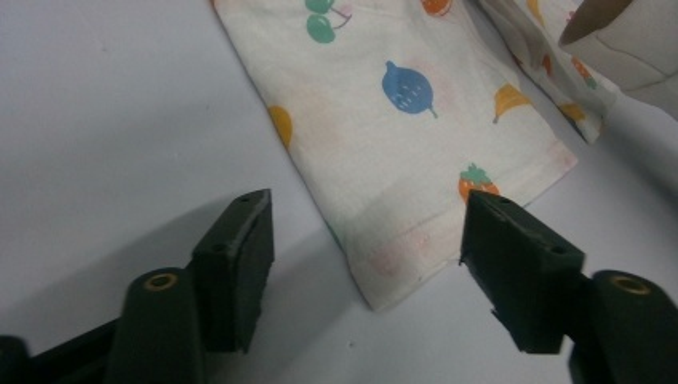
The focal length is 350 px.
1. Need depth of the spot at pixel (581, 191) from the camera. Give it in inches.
7.6 in
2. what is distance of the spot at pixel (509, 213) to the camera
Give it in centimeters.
8.2 cm
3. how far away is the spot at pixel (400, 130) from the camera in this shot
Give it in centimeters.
14.9 cm
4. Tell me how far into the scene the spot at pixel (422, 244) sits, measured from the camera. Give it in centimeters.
12.6 cm
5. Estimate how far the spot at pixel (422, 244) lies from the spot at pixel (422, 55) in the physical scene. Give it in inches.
4.0 in
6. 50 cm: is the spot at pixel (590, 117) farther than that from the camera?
no
